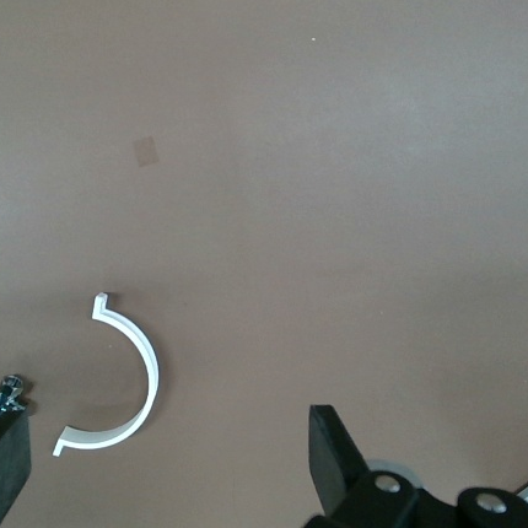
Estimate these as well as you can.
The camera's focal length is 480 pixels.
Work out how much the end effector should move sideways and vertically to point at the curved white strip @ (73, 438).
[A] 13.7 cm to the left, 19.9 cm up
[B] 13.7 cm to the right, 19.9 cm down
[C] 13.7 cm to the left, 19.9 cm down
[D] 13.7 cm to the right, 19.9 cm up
C
